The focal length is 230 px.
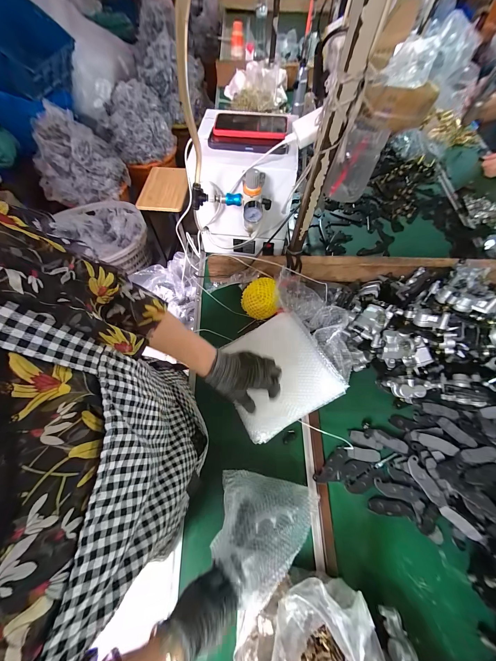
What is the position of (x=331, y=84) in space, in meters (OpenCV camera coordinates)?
(0.121, -0.359, 0.340)

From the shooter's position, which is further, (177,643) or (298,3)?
(298,3)

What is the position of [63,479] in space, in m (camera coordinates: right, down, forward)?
(-0.123, 0.100, 0.157)

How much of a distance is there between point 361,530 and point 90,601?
49.4 cm

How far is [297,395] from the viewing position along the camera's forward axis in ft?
1.56

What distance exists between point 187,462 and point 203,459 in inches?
3.03

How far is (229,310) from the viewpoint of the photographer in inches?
25.53

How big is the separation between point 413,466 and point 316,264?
0.51 m

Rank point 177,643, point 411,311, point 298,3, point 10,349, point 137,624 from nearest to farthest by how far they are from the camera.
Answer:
1. point 10,349
2. point 177,643
3. point 137,624
4. point 411,311
5. point 298,3

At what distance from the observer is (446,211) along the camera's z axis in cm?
85.5

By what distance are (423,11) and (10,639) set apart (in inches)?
81.91

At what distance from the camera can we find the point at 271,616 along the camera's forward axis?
36.3 centimetres

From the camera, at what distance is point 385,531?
460 millimetres

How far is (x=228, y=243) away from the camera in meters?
0.66

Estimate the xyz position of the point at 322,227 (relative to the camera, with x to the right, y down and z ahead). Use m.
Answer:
(0.253, -0.349, 0.793)

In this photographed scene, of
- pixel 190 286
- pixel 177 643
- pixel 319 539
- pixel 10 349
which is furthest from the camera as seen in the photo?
pixel 190 286

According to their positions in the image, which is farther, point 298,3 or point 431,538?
point 298,3

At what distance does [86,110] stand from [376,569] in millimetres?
2731

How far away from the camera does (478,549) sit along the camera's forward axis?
44.9 centimetres

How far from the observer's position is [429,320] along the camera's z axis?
502 mm

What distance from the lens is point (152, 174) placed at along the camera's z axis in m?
1.23

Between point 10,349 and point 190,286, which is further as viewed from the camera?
point 190,286

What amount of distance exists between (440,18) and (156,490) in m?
2.28
